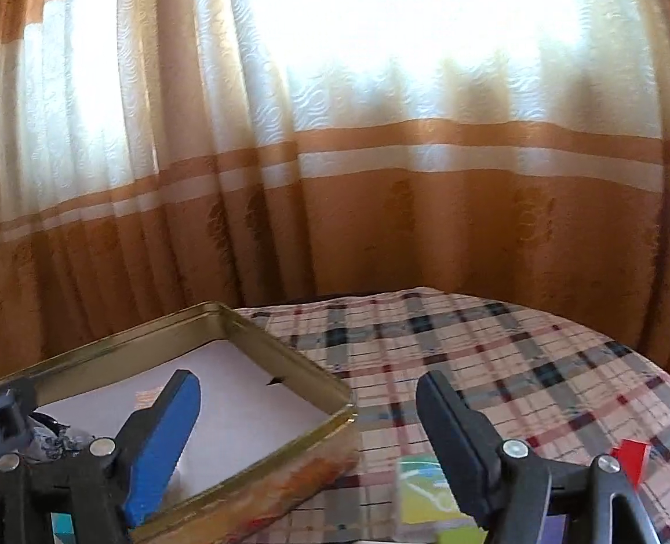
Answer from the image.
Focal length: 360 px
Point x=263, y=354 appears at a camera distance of 0.271 m.
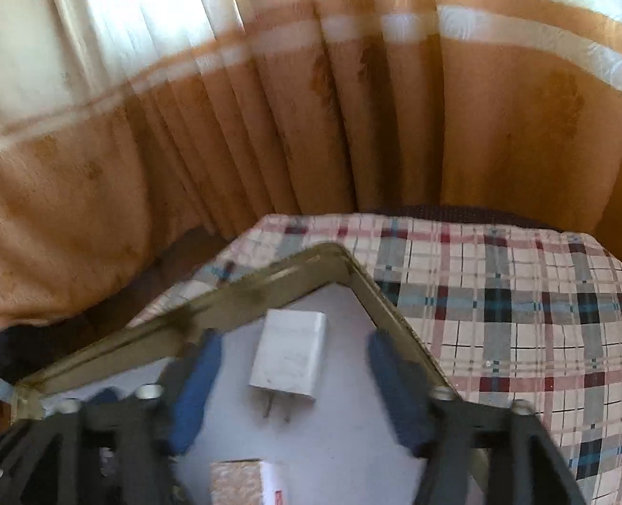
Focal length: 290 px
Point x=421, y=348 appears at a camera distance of 0.116 m.
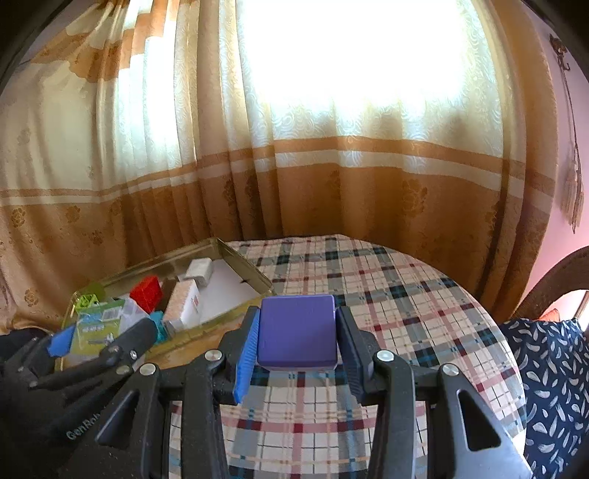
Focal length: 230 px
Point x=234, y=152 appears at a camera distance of 0.562 m.
